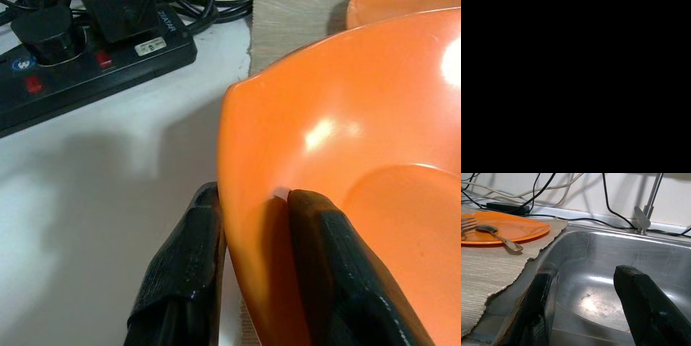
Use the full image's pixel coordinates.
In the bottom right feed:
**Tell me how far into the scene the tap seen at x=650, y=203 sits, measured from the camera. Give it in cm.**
The tap seen at x=650, y=203 sits about 43.6 centimeters away.

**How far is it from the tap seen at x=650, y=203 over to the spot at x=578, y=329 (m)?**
Approximately 0.451 meters.

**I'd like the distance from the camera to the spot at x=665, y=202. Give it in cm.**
Close to 48.6 centimeters.

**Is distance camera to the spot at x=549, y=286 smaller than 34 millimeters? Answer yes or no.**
no

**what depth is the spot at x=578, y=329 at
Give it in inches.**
Looks like 4.4 inches.

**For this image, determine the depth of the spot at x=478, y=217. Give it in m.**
Approximately 0.364 meters.

